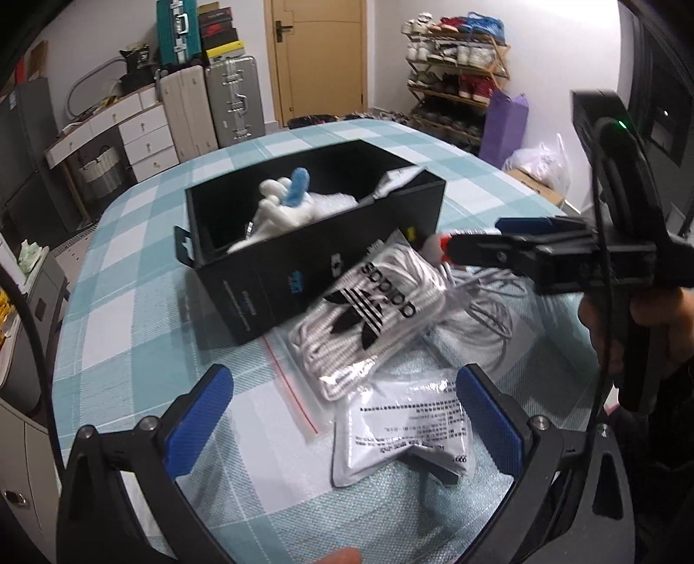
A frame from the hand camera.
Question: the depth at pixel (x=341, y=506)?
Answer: The camera is 10.5 centimeters from pixel (x=341, y=506).

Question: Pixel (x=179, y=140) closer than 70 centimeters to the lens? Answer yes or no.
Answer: no

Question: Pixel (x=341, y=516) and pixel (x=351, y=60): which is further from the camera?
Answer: Pixel (x=351, y=60) is further.

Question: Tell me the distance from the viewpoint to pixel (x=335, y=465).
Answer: Estimated at 11.7 centimeters.

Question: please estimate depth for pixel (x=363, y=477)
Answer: Looks like 11.2 centimeters.

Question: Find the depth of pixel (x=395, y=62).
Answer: 166.0 centimeters or so.

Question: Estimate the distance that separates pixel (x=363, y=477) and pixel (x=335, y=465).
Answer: 1.6 centimeters or so.

